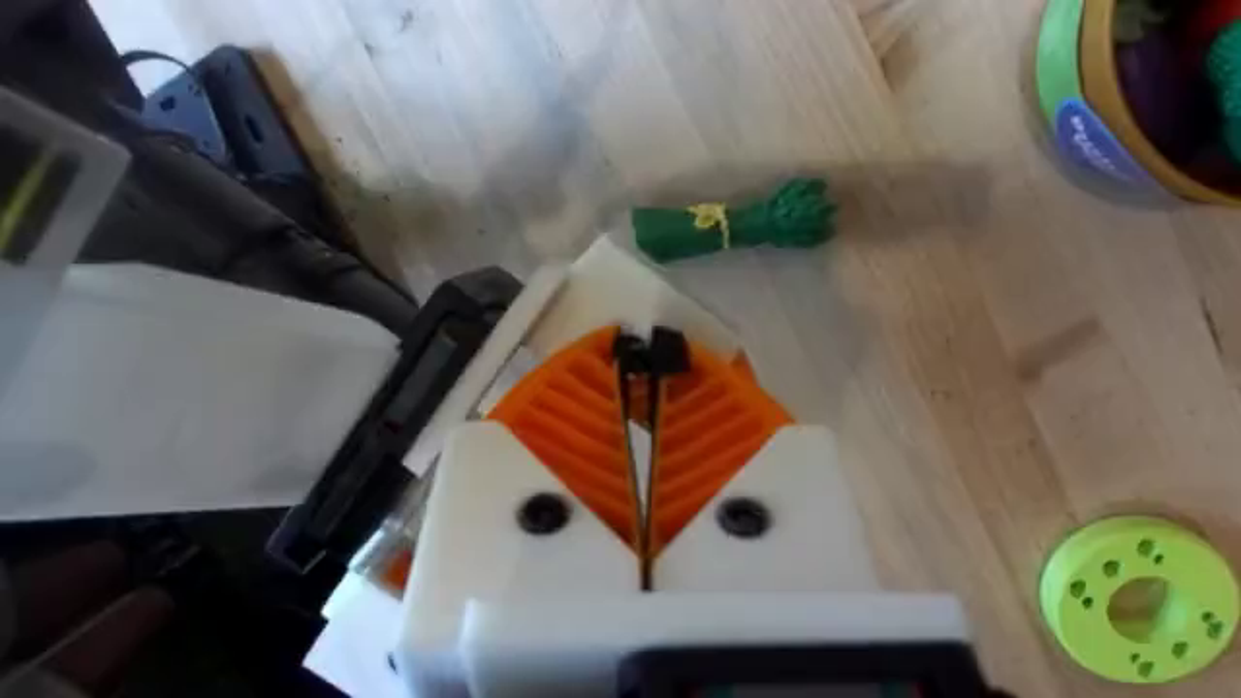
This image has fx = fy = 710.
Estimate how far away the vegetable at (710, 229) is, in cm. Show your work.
True size ≈ 9.7 cm
Edge pixels: (637, 244), (835, 206)
Apparent size = sqrt((835 - 637)^2 + (244 - 206)^2) = 202 px
Distance = focal length * true size / apparent size = 710 * 9.7 / 202 = 34.1 cm
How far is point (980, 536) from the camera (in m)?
0.385
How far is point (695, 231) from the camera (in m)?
0.354
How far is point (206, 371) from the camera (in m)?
0.151
